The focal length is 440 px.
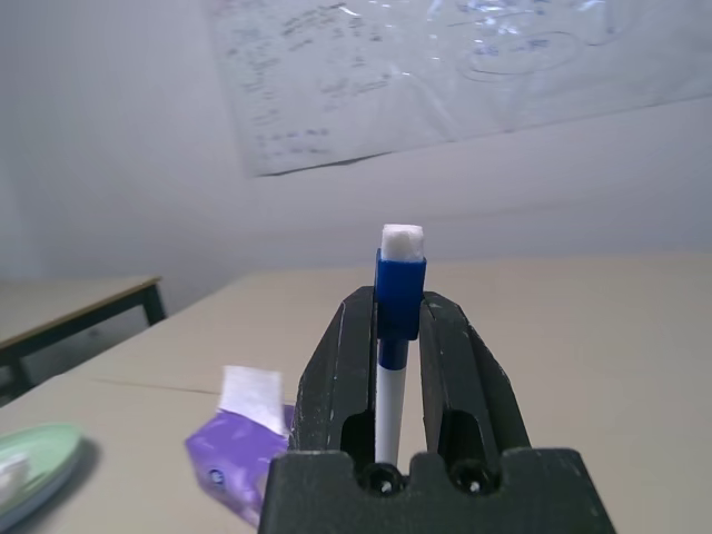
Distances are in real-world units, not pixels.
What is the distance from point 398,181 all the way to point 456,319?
129.9cm

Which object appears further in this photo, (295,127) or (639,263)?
(295,127)

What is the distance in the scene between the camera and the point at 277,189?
1550 millimetres

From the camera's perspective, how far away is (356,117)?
135.3 cm

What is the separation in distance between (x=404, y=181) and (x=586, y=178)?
503 millimetres

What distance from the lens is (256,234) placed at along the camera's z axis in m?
1.65

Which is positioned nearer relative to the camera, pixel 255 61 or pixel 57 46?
pixel 255 61

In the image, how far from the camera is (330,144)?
141.4 centimetres

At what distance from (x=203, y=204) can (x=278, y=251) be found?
0.37m

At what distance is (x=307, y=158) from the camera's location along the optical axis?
146.4 centimetres

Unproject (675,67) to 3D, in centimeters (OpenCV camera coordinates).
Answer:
(76.2, -46.5, 101.4)

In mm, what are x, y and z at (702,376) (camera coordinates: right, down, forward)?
(380, 118, 467)

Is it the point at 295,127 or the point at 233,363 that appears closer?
the point at 233,363

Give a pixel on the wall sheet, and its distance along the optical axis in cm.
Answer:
(445,67), 120.9 cm

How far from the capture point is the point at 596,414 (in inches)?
17.30

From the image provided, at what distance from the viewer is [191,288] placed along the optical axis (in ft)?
6.21

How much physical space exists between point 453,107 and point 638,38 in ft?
1.47

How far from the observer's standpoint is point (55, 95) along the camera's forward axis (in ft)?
5.98
